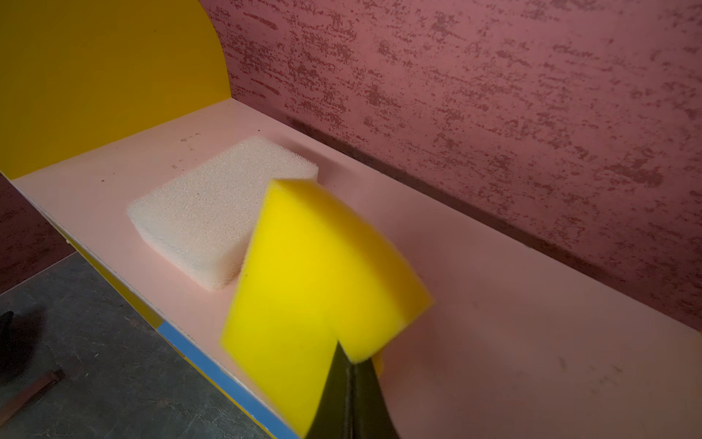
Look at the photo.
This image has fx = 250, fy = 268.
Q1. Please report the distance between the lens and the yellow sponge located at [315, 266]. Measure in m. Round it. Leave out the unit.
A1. 0.08

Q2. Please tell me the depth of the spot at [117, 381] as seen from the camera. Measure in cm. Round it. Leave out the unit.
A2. 43

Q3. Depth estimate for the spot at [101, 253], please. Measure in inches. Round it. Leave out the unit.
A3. 6

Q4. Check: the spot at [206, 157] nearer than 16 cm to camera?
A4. no

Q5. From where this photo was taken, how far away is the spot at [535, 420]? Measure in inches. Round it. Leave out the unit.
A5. 5

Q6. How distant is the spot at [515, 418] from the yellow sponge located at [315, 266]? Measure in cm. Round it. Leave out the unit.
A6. 14

